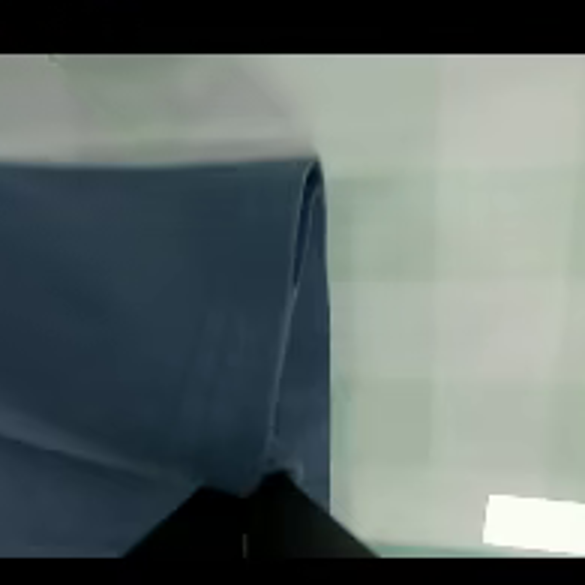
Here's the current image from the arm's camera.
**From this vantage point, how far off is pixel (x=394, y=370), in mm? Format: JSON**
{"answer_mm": 252}

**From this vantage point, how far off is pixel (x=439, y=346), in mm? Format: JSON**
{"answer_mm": 246}

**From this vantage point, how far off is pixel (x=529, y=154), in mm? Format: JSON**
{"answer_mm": 221}

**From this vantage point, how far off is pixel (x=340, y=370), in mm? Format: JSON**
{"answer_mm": 255}

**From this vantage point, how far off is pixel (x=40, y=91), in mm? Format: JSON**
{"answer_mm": 236}

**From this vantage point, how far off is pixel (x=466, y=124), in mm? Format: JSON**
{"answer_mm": 221}

